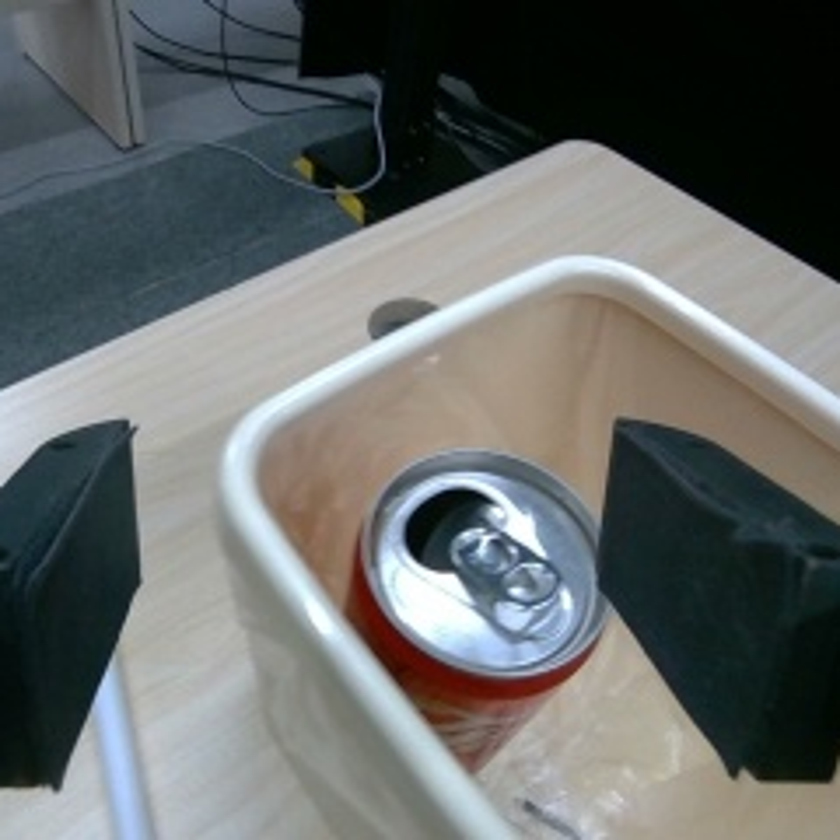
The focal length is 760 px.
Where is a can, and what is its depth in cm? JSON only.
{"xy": [477, 607], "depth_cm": 15.7}
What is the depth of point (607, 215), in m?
0.50
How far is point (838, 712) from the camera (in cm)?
6.9
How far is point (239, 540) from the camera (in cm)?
16.7
